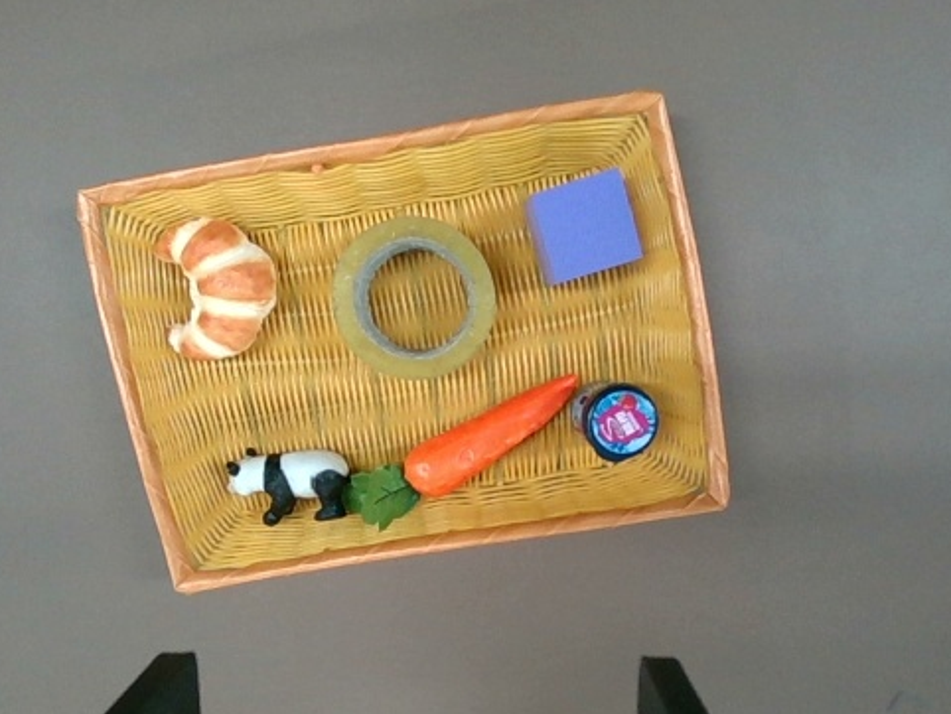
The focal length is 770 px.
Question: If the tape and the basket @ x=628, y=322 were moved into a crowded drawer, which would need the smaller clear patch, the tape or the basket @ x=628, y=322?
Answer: the tape

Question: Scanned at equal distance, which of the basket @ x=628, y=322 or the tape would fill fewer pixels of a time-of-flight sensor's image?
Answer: the tape

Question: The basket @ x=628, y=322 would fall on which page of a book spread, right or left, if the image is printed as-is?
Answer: right

